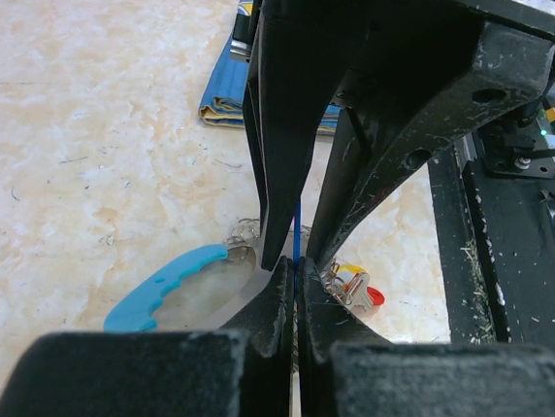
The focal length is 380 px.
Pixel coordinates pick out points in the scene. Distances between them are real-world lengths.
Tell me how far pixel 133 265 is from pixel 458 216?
11.26 inches

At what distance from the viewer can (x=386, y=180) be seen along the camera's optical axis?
125 millimetres

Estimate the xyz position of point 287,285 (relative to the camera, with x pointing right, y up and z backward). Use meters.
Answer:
(0.003, -0.023, -0.112)

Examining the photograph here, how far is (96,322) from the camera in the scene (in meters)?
0.263

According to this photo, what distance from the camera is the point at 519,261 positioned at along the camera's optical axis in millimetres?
295

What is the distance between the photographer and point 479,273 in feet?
1.013

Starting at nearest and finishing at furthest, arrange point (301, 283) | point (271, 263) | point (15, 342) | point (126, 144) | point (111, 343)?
point (111, 343) → point (301, 283) → point (271, 263) → point (15, 342) → point (126, 144)

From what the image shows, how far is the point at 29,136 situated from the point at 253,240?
24.9cm

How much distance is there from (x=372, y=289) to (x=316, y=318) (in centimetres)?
19.7

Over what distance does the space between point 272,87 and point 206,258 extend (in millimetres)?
198

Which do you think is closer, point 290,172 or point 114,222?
point 290,172

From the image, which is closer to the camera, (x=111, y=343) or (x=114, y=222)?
(x=111, y=343)

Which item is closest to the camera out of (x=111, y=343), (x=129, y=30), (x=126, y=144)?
(x=111, y=343)

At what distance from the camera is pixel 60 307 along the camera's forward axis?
10.59 inches

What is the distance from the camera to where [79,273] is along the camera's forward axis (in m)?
0.286

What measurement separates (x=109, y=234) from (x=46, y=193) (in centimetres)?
7.6

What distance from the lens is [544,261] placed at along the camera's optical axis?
0.295 metres

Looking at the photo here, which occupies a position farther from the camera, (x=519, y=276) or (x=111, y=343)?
(x=519, y=276)

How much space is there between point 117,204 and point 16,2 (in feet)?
1.328

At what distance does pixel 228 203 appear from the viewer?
32.8 centimetres

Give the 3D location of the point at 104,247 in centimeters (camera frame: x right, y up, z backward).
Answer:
(-13.5, -3.0, -30.0)

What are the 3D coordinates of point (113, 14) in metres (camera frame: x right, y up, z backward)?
(-0.221, 0.261, -0.523)

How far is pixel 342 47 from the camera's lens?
0.291ft
